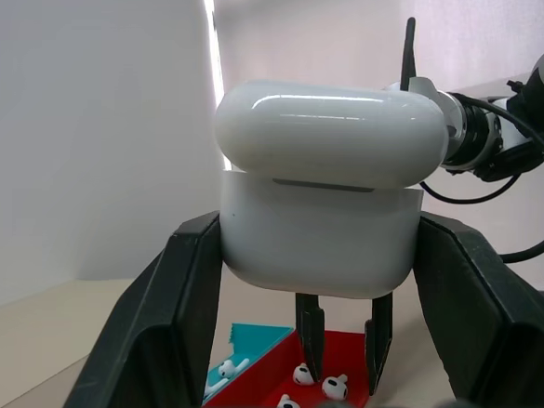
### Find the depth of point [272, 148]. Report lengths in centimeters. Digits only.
7.5

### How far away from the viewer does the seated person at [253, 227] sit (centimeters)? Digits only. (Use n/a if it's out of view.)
n/a

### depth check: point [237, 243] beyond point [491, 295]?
yes

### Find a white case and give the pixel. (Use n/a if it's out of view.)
[322, 204]

